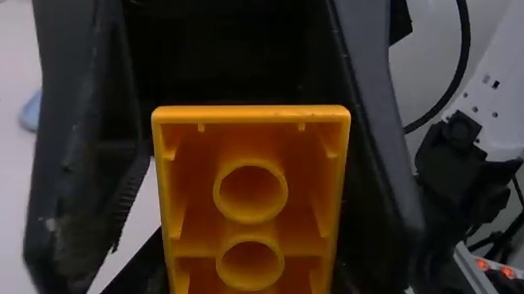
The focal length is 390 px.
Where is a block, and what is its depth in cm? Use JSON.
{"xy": [250, 227], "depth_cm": 7.2}
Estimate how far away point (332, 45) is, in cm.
8.2
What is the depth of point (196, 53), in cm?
12.3
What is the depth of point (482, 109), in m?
0.369
